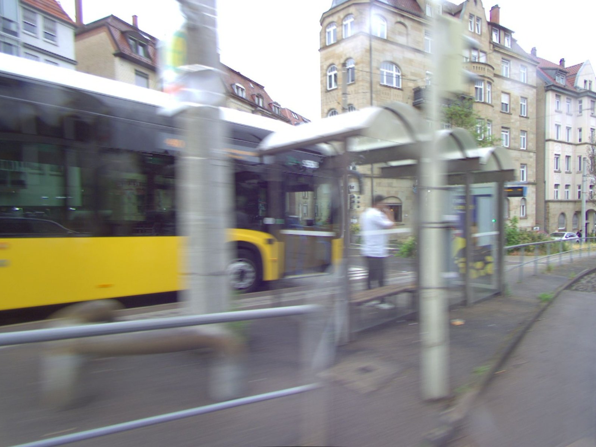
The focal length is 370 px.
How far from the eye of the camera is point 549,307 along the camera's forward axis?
6021 mm

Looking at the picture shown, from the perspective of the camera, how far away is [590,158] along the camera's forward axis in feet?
134

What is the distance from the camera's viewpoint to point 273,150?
4943mm

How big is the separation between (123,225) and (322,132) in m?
3.17

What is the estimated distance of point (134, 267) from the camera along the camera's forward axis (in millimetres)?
5432

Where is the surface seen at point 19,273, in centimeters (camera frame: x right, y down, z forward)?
(-342, 60, 456)

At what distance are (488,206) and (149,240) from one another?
597 cm

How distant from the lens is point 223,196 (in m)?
3.69

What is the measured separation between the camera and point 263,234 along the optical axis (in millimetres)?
6957

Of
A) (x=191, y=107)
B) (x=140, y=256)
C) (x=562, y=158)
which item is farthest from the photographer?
(x=562, y=158)

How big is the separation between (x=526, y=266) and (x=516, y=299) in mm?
5036

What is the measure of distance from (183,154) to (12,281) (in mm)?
2910

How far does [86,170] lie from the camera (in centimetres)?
501

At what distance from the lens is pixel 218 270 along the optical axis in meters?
3.61

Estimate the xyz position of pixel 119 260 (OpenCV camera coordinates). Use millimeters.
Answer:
(-2552, 509, 5298)

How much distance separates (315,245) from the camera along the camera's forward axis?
8255 millimetres

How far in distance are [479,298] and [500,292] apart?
100 cm

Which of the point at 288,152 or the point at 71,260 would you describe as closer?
the point at 71,260

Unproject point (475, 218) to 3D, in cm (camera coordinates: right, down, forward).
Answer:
(311, -8, 636)

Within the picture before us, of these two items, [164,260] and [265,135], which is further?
[164,260]

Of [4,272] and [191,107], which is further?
[4,272]

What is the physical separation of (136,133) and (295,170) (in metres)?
4.32

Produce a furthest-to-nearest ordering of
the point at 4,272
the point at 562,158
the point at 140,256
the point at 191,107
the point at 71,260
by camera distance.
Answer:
the point at 562,158
the point at 140,256
the point at 71,260
the point at 4,272
the point at 191,107
